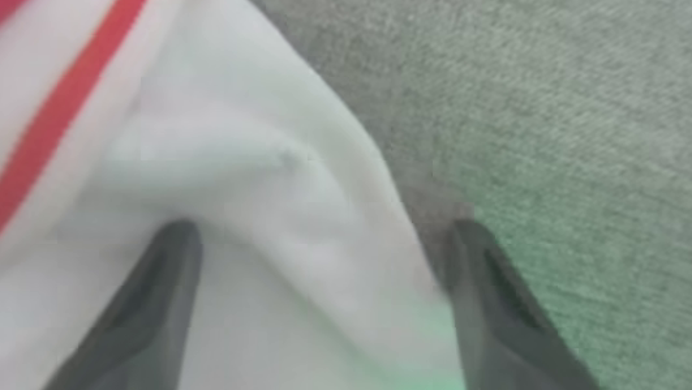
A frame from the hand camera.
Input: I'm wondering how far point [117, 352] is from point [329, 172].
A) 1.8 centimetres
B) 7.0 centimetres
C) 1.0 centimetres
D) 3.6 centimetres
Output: D
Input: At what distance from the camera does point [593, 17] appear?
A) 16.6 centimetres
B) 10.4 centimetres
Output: B
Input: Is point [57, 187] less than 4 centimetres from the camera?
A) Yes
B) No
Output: B
